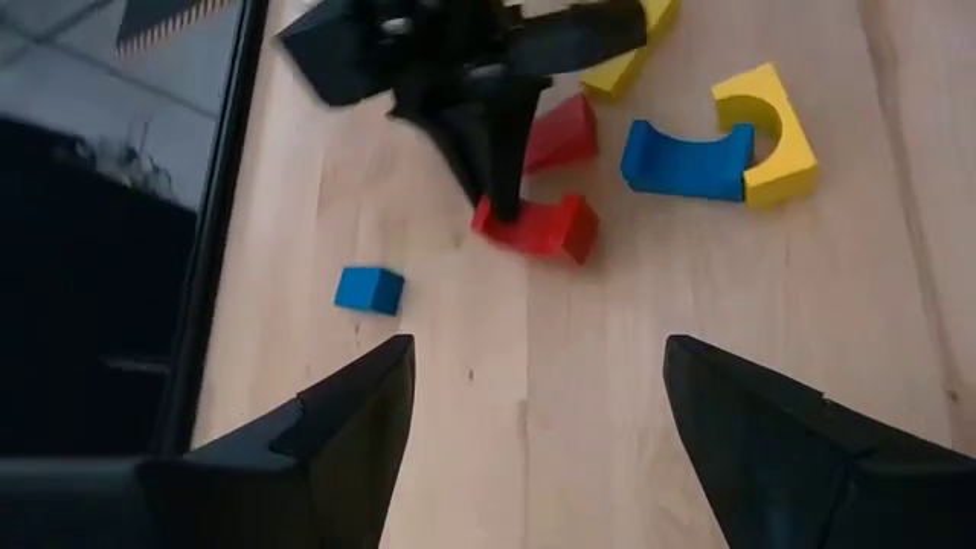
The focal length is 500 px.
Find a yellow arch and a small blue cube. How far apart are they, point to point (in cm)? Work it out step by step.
Yellow arch: pixel (772, 127), depth: about 24.5 cm
Small blue cube: pixel (368, 288), depth: about 32.7 cm
Offset in the image plane: about 23.7 cm
Depth offset = 32.7 - 24.5 = 8.2 cm
Distance = sqrt(offset in the image plane^2 + depth offset^2) = sqrt(23.7^2 + 8.2^2) = 25.1 cm
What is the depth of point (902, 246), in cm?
22.0
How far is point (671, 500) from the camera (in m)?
0.24
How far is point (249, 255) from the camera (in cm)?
42.8
